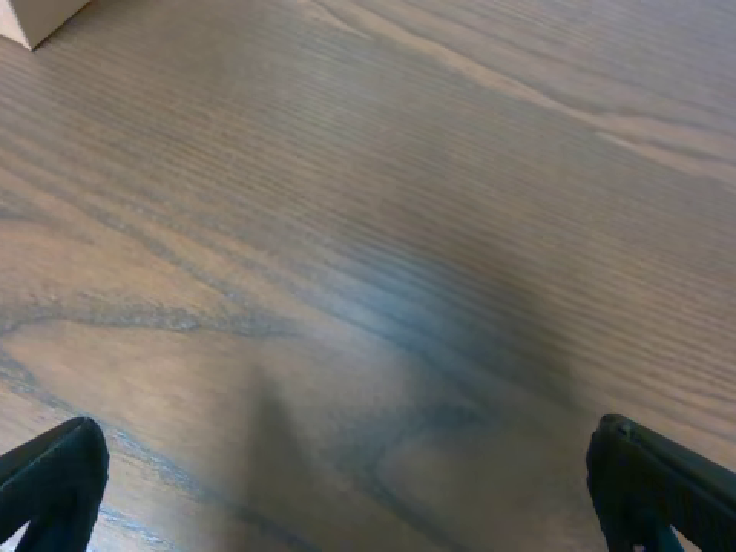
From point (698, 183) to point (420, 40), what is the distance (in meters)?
0.17

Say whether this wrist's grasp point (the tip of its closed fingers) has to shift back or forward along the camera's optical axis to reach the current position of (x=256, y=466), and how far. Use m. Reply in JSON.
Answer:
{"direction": "forward", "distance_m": 0.073}

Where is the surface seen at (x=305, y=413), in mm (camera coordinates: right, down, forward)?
(-23, 50, 180)

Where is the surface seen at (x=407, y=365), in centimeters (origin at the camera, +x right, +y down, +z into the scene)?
(1.5, 3.5, 19.7)

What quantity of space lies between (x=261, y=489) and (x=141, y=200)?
0.12 meters

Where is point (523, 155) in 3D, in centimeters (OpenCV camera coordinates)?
(8.1, -6.3, 26.4)

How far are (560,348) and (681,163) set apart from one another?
153 mm

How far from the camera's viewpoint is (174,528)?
0.506 ft

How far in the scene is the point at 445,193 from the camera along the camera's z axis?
0.788 feet

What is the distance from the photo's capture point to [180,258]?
19.5cm

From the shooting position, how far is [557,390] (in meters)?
0.21

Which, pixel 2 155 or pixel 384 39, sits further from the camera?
pixel 384 39

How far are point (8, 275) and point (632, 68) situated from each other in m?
0.36

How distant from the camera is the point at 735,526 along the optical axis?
6.5 cm

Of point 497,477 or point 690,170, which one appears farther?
point 690,170

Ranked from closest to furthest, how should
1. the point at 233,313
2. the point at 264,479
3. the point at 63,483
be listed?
the point at 63,483 < the point at 264,479 < the point at 233,313

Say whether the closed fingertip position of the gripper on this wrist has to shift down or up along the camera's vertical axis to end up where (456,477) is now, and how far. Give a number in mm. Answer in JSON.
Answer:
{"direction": "down", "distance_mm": 39}

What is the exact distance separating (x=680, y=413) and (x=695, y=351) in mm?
33

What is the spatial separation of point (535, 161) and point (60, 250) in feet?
0.74

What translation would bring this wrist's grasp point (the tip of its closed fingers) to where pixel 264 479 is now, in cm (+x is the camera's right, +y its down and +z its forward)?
(-3.0, 3.4, 7.2)

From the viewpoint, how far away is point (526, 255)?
23.4 cm

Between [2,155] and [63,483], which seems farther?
[2,155]

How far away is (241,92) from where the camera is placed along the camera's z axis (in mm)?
242

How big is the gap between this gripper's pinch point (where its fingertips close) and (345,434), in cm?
8.8

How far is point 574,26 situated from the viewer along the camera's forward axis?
329 mm

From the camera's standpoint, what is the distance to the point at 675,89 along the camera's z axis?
1.050 feet

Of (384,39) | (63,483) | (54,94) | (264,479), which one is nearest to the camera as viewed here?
(63,483)
